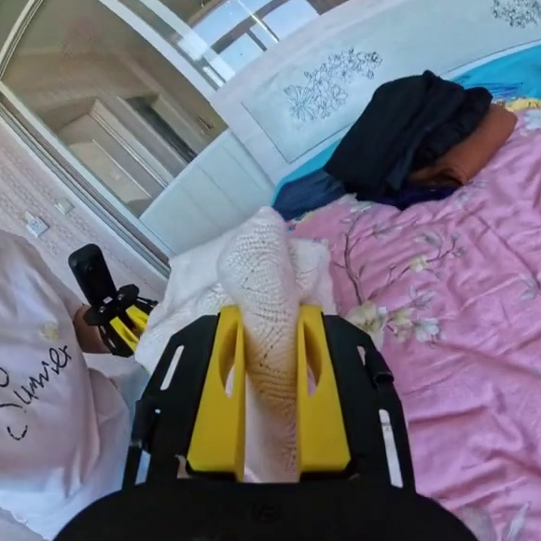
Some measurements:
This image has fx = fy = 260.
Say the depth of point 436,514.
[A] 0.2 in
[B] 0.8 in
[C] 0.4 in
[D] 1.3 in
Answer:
[D]
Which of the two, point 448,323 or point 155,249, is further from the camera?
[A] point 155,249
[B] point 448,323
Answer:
[A]
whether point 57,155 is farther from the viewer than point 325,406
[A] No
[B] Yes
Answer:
[B]
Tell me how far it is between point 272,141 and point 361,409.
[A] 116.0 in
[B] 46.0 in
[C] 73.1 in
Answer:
[B]
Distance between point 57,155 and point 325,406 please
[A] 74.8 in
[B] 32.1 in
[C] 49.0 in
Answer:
[A]
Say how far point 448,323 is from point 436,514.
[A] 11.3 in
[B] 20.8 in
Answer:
[A]
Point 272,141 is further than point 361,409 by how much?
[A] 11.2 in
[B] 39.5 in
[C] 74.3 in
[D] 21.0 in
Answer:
[B]
